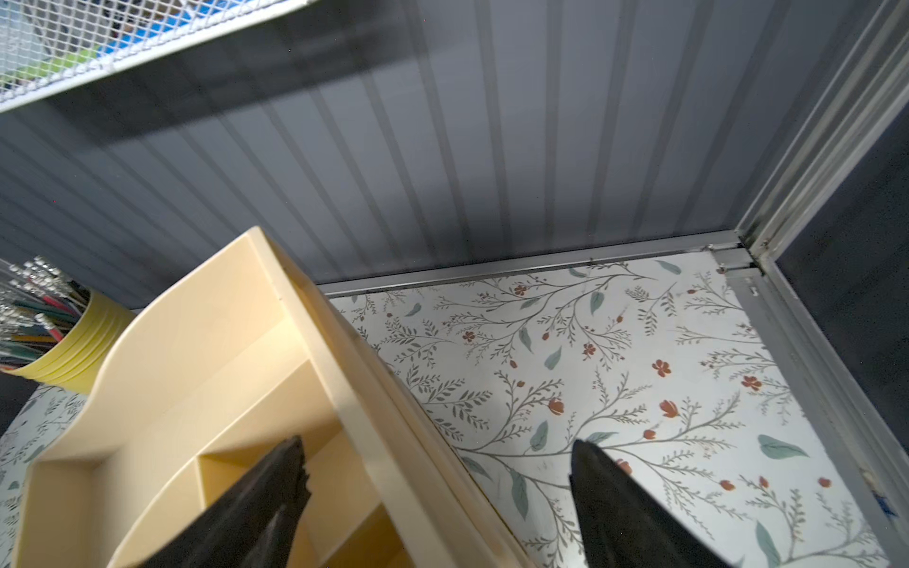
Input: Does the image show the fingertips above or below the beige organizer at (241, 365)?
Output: below
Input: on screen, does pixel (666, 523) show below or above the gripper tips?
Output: below
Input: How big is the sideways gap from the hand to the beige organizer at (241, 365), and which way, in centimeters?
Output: left by 11.8
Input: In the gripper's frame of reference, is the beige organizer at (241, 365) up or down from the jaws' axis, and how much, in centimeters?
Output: down by 3.8
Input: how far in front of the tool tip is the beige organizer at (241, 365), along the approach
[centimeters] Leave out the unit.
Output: 8.2
